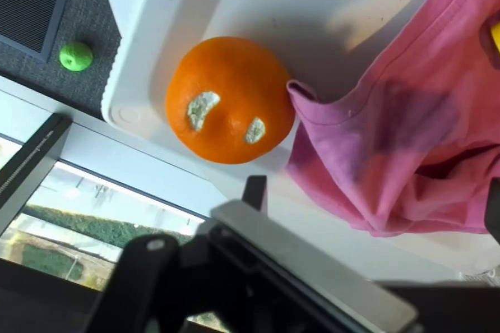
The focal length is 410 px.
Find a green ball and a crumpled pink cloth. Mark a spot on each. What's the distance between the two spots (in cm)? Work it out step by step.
Green ball: pixel (75, 56), depth ≈ 113.1 cm
Crumpled pink cloth: pixel (445, 125), depth ≈ 25.4 cm
Gap across the image ≈ 74.0 cm
Depth gap = 113.1 - 25.4 = 87.7 cm
Distance = √(gap across the image² + depth gap²) = √(74.0² + 87.7²) = 114.7 cm
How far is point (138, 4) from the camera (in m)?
0.24
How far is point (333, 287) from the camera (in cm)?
8.2
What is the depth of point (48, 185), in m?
1.43
